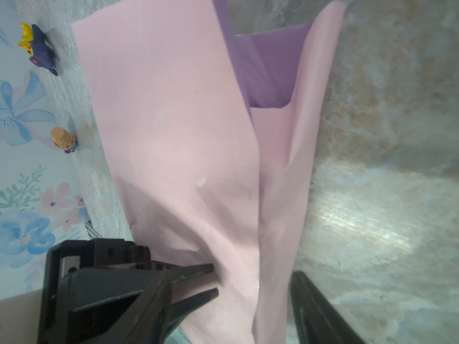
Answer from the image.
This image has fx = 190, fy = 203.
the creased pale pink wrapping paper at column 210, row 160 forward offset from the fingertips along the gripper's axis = 2.4cm
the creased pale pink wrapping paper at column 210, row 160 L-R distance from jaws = Left: 1.2cm
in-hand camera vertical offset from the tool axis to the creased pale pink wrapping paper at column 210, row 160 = Up: 5.0cm
